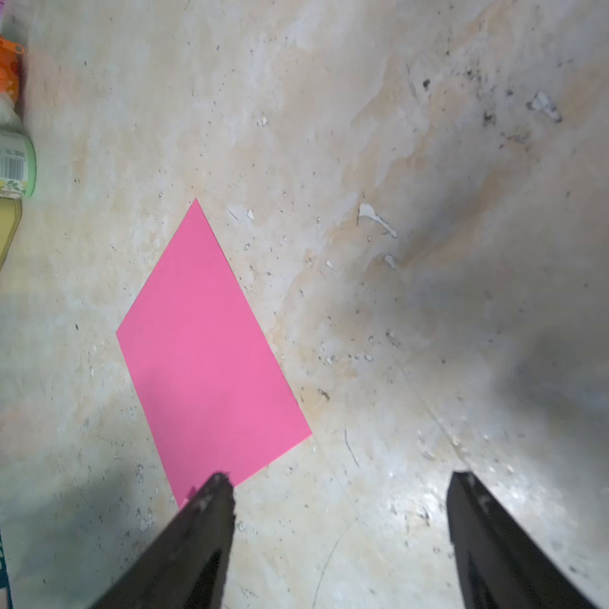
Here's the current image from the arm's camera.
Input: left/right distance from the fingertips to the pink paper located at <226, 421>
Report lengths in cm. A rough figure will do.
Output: 6 centimetres to the left, more or less.
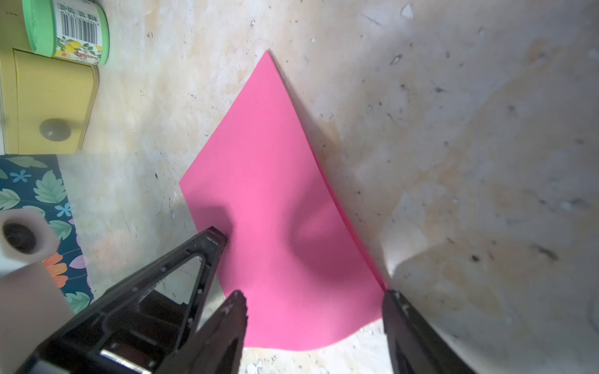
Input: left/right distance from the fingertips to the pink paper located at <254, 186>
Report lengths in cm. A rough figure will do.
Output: 4 centimetres to the left, more or less.
